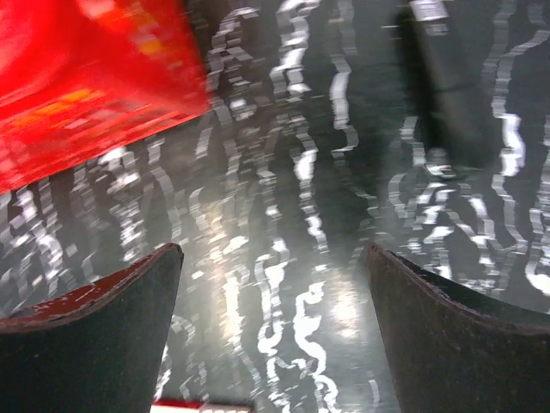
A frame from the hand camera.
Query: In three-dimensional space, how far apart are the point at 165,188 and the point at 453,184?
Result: 27.1 cm
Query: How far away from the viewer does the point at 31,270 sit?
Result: 37.2 cm
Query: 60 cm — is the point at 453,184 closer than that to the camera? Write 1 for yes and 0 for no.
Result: 1
